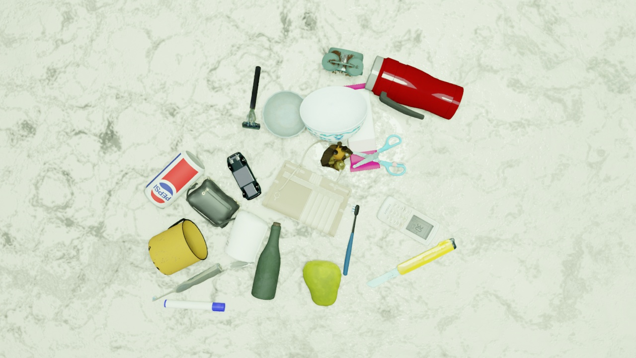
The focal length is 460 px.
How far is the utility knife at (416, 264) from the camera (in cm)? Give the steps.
Edge pixels: (370, 286), (454, 242)
Real size parallel to the image plane ≈ 21.9 cm
Apparent size = √((454 − 370)² + (286 − 242)²) = 95 px
Depth = focal length × real size / apparent size = 460 × 21.9 / 95 = 106.0 cm
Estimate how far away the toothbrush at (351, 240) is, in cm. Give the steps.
Edge pixels: (357, 205), (344, 275)
Real size parallel to the image plane ≈ 16.5 cm
Apparent size = √((357 − 344)² + (275 − 205)²) = 71 px
Depth = focal length × real size / apparent size = 460 × 16.5 / 71 = 106.9 cm
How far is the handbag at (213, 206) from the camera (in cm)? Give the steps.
Edge pixels: (192, 185), (232, 220)
Real size parallel to the image plane ≈ 12.0 cm
Apparent size = √((232 − 192)² + (220 − 185)²) = 53 px
Depth = focal length × real size / apparent size = 460 × 12.0 / 53 = 104.2 cm
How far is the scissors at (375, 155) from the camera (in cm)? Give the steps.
Edge pixels: (352, 167), (406, 167)
Real size parallel to the image plane ≈ 12.1 cm
Apparent size = 406 − 352 = 54 px
Depth = focal length × real size / apparent size = 460 × 12.1 / 54 = 103.1 cm
